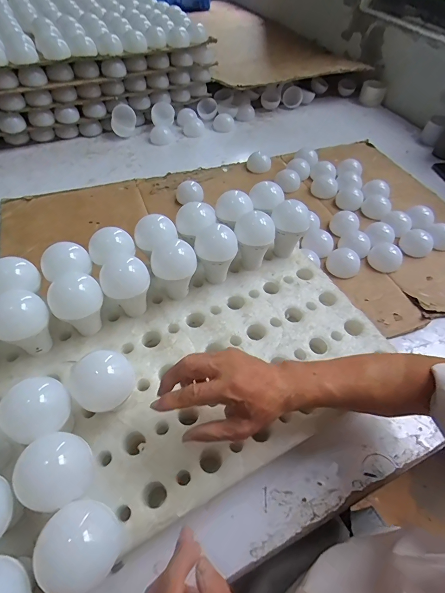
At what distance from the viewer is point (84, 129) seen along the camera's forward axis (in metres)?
0.962

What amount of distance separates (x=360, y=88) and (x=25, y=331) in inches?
51.92

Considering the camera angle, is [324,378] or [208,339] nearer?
[324,378]

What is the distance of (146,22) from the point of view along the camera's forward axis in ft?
3.106

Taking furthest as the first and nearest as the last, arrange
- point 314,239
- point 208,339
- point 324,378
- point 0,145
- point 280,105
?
point 280,105 → point 0,145 → point 314,239 → point 208,339 → point 324,378

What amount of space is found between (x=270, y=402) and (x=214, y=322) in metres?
0.193

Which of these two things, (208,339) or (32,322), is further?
(208,339)

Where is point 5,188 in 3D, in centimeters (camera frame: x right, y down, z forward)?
(-54.3, -27.1, 82.4)

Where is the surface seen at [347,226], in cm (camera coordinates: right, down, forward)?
(27.8, -15.4, 72.8)

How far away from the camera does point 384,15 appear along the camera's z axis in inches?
43.28

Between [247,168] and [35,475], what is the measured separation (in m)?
0.818

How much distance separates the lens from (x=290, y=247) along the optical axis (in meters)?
0.571

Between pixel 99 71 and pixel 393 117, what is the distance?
93.2 cm

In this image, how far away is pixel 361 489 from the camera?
436 mm

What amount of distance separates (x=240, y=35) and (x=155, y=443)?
1675 millimetres

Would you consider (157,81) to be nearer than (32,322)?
No

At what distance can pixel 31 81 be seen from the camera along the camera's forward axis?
83.6 centimetres

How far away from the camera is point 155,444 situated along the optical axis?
39.8 centimetres

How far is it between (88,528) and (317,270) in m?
0.475

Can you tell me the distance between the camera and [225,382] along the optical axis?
310 millimetres

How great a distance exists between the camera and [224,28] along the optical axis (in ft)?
4.849

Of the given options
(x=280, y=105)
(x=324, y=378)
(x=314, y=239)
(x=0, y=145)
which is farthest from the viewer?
(x=280, y=105)

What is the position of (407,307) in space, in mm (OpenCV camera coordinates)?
(353, 21, 626)
